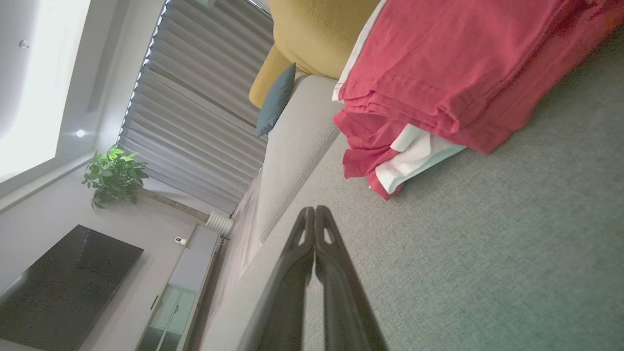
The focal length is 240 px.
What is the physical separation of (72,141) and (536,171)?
4.519 metres

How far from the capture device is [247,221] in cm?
286.2

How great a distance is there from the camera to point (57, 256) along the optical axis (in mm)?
2149

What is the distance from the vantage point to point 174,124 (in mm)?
3661

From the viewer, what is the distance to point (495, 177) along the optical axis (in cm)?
14.8

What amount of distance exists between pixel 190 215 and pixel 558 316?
4108 mm

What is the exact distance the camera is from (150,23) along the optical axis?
9.904 feet

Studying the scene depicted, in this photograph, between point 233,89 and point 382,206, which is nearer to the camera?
point 382,206

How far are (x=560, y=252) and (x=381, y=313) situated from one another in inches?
4.35

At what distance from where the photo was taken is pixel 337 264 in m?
0.072

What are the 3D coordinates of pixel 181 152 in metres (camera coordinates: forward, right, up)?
(3.878, -2.130, 0.693)

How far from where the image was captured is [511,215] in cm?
13.2

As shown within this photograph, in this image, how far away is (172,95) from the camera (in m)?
3.465

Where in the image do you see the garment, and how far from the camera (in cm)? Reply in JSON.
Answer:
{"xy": [438, 77], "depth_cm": 15.3}

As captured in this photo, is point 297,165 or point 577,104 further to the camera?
point 297,165

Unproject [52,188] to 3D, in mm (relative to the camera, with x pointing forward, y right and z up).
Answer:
(2698, -3077, 71)

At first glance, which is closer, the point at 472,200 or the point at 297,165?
the point at 472,200

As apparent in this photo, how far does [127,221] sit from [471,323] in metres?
3.753
